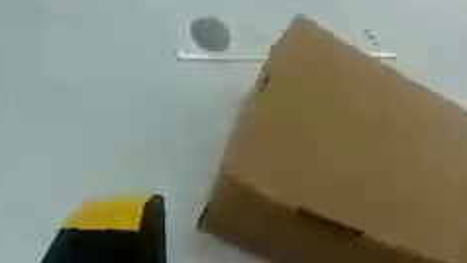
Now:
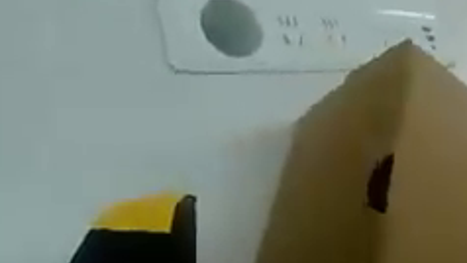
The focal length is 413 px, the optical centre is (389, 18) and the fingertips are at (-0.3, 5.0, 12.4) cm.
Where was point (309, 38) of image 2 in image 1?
[269, 39]
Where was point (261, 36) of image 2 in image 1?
[231, 39]
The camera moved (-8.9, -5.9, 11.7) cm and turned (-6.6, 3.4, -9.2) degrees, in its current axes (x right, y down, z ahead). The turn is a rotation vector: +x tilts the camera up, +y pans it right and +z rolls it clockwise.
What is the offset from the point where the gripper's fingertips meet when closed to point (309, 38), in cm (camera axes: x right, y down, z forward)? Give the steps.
Same point in image 1: (269, 39)
Lens distortion: small
Corrected for the turn = (269, 39) rotated by (6.6, -3.4, 9.2) degrees = (244, -30)
Disparity in y = -30 - 38 = -68 px
Pixels from centre = -30 - 18 = -48 px
Depth = (focal length * move down - pixels from centre * move ahead) / disparity = (413 * (-5.9) - (-48) * 11.7) / (-68) = (-2436.7 - (-561.6)) / (-68) = -1875.1 / (-68) = 27.6 cm
Right of the camera = (x - centre x) * depth / focal length = (309 - 389) * 27.6 / 413 = -5.3 cm
Down from the camera = (y - centre y) * depth / focal length = (38 - 18) * 27.6 / 413 = 1.3 cm
From the fingertips = (right, down, depth) - fingertips = (-5.3, 1.3, 27.6) - (-0.3, 5.0, 12.4) = (-5.0, -3.7, 15.2) cm
Is that point where the fingertips would close? no
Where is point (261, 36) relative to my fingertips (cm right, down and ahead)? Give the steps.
Same point in image 1: (231, 39)
Lens distortion: small
Corrected for the turn = (231, 39) rotated by (6.6, -3.4, 9.2) degrees = (204, -37)
Disparity in y = -37 - 36 = -73 px
Pixels from centre = -37 - 18 = -55 px
Depth = (focal length * move down - pixels from centre * move ahead) / disparity = (413 * (-5.9) - (-55) * 11.7) / (-73) = (-2436.7 - (-643.5)) / (-73) = -1793.2 / (-73) = 24.6 cm
Right of the camera ≈ -7.9 cm
Down from the camera ≈ 1.1 cm
From the fingertips = (right, down, depth) - fingertips = (-7.9, 1.1, 24.6) - (-0.3, 5.0, 12.4) = (-7.6, -3.9, 12.2) cm
Is that point where the fingertips would close? no
